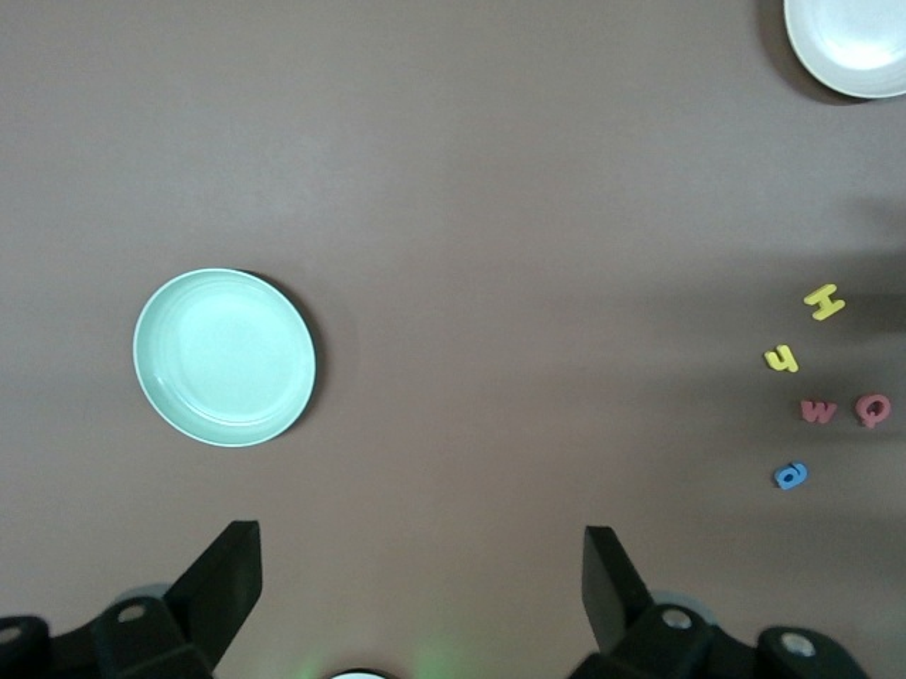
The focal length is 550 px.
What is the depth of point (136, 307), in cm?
60.7
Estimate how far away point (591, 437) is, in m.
0.629
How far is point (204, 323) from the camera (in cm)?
60.6
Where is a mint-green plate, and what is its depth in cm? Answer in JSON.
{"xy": [221, 347], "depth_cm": 61.2}
